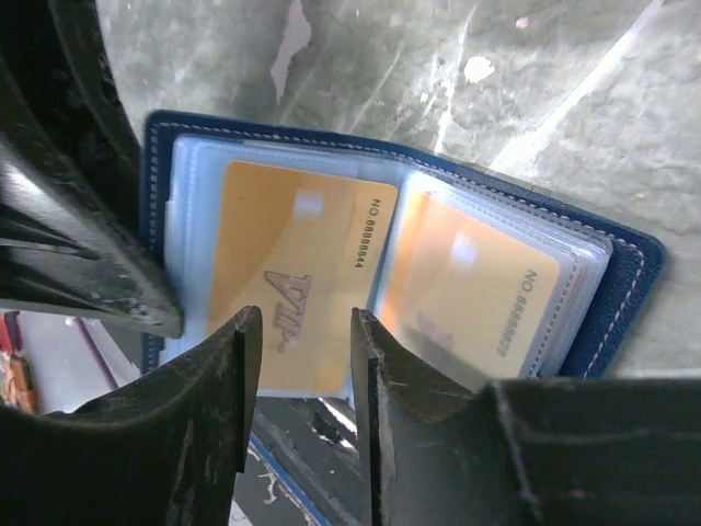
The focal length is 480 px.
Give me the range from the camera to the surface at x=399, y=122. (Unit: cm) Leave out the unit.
15

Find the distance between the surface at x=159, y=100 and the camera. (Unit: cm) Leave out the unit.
26

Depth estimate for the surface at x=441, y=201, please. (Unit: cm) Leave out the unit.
14

